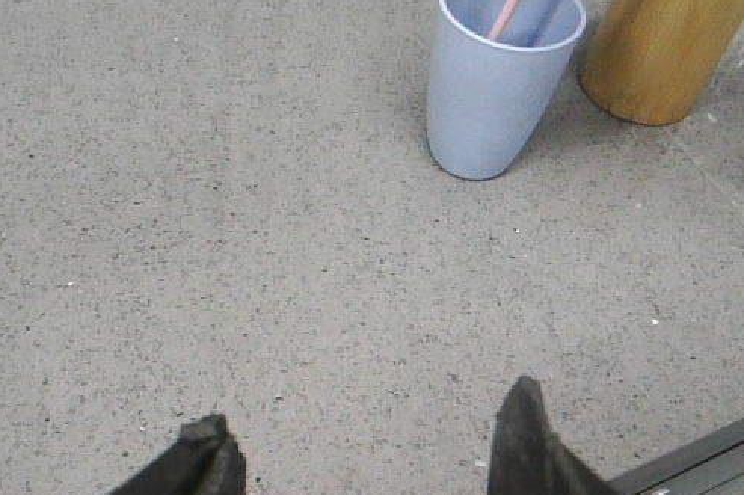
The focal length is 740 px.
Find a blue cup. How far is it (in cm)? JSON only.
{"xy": [491, 88], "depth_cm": 38.7}
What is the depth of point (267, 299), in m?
0.393
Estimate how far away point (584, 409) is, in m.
0.375
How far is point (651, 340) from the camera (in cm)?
40.4
